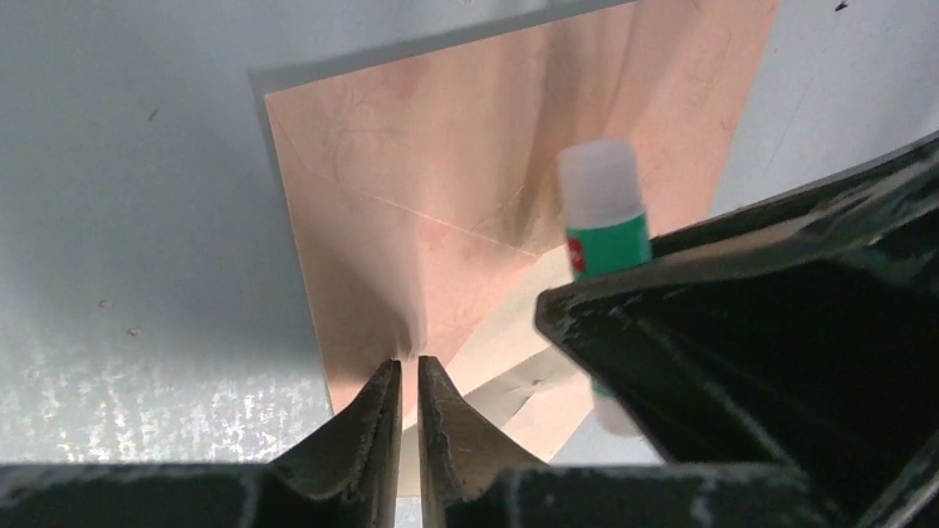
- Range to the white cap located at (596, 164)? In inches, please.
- 4.9 inches.
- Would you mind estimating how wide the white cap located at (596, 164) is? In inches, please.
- 0.7 inches.
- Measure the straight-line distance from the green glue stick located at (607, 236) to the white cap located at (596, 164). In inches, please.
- 0.7 inches.
